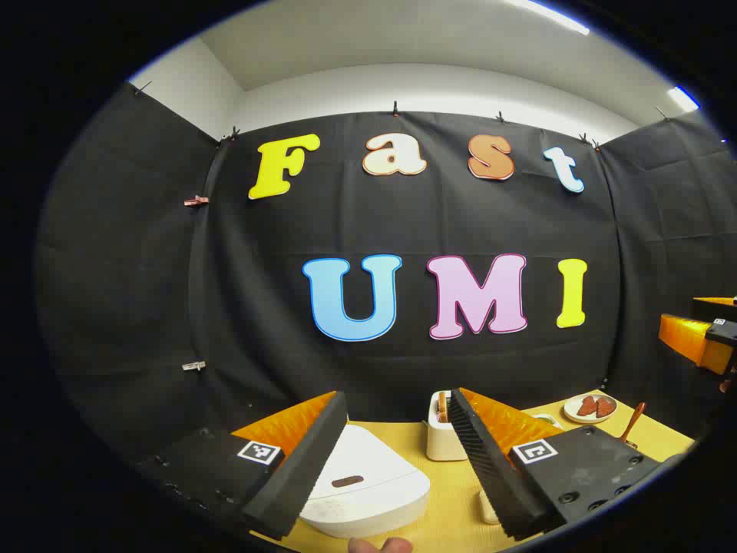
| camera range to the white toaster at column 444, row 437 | 43.2 cm |
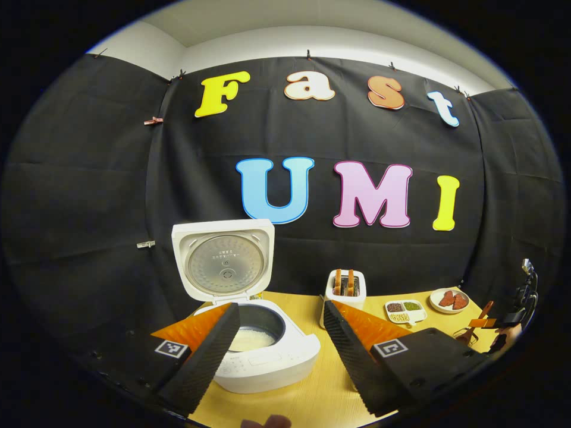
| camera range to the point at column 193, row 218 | 83.0 cm |
